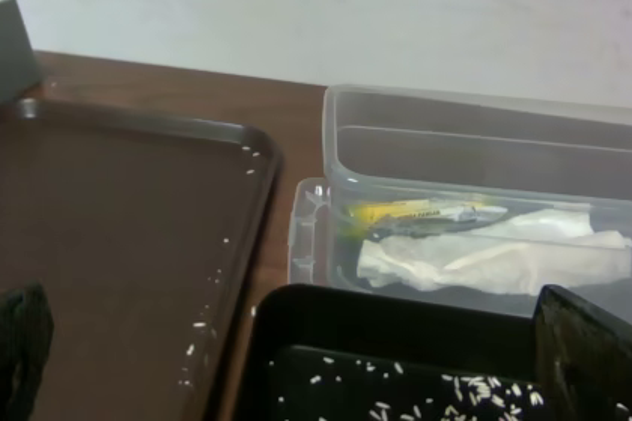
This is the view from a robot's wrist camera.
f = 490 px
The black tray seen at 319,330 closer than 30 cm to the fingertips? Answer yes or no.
yes
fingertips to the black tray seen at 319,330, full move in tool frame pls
right: 1.9 cm, down: 14.0 cm, forward: 14.0 cm
